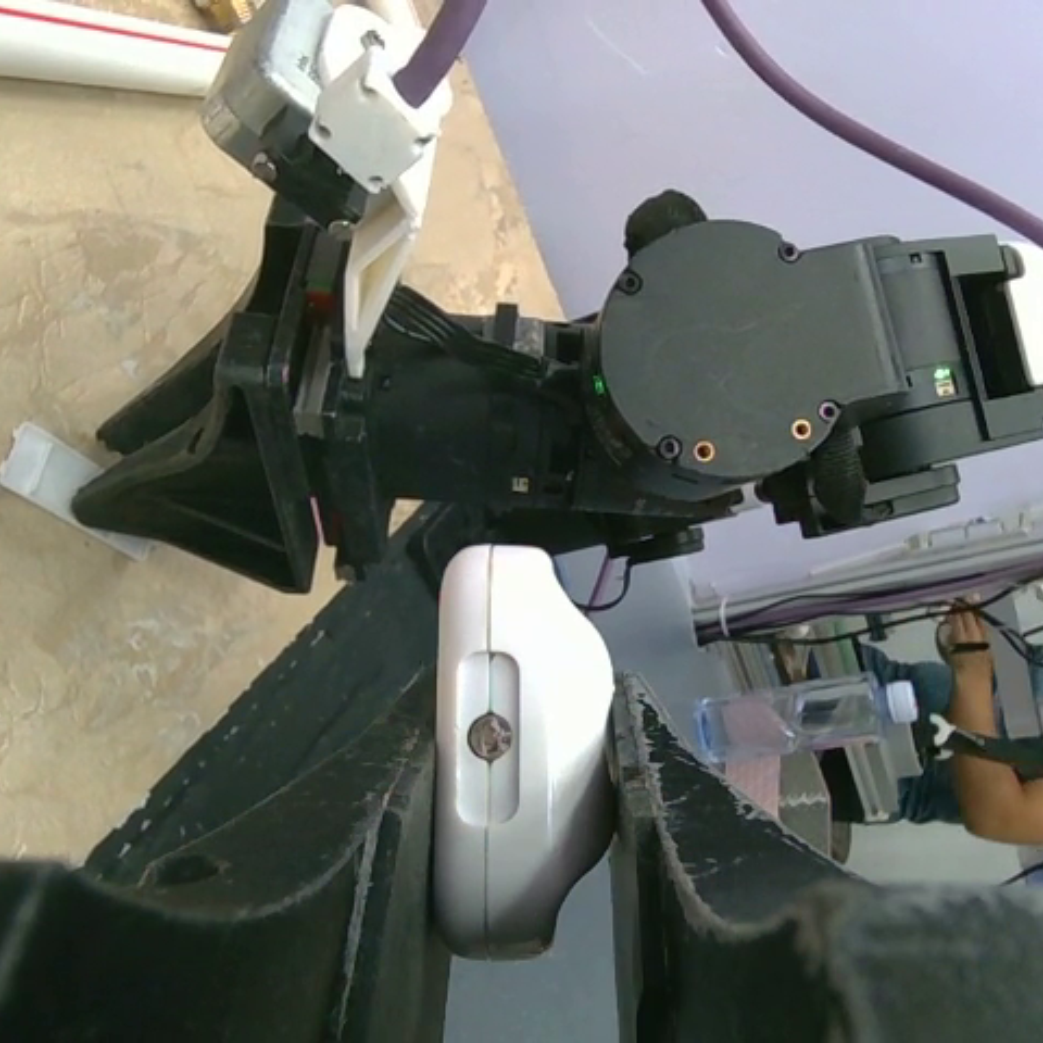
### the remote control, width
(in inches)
0.8 inches.

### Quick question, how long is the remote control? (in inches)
2.0 inches.

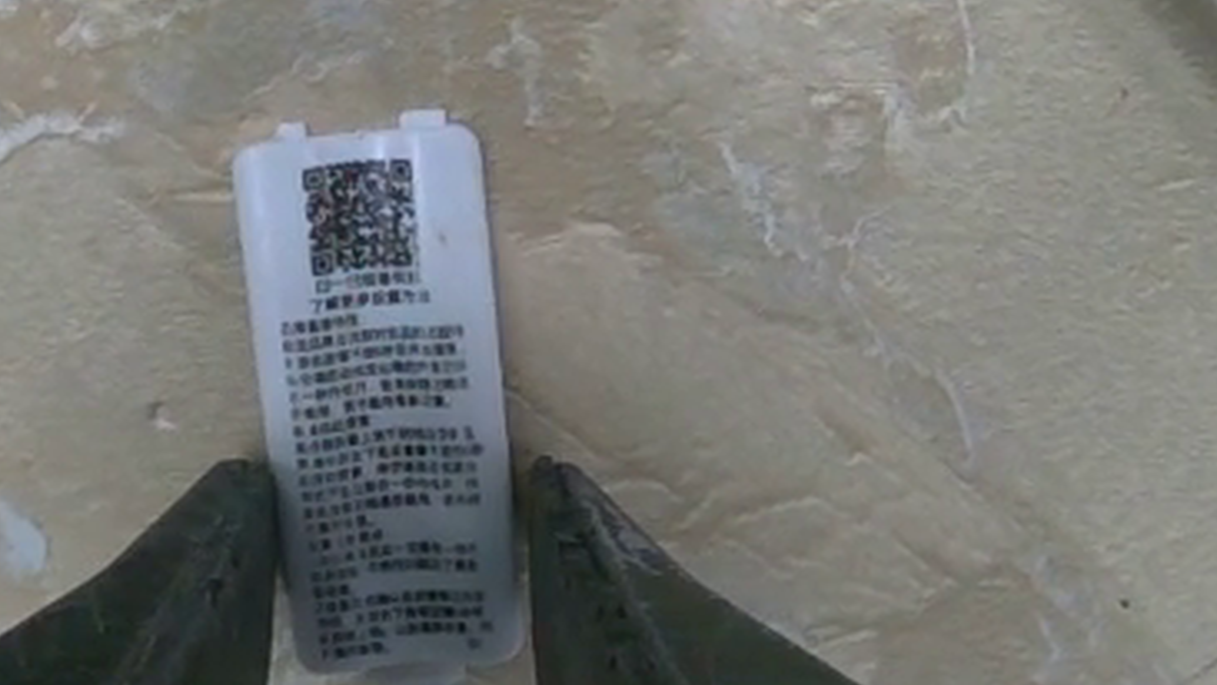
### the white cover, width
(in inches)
0.9 inches.

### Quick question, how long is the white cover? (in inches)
2.2 inches.

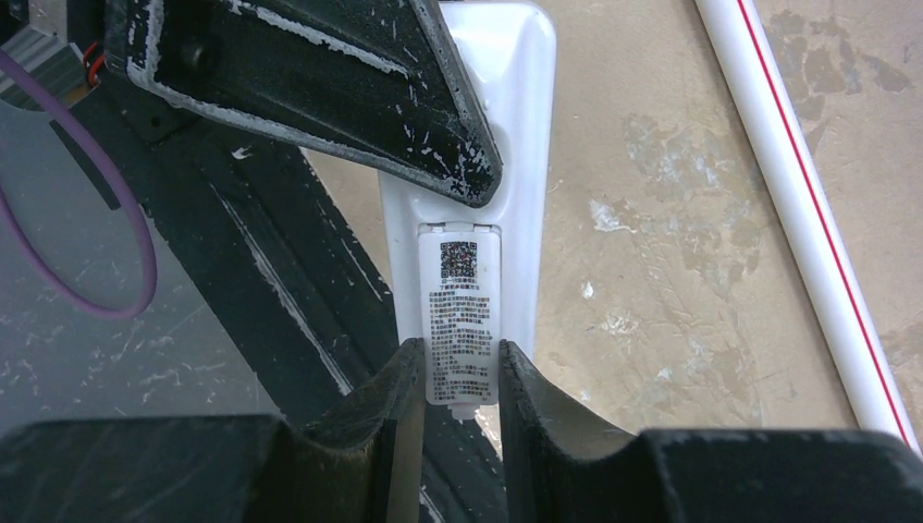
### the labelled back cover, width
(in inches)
0.9 inches.

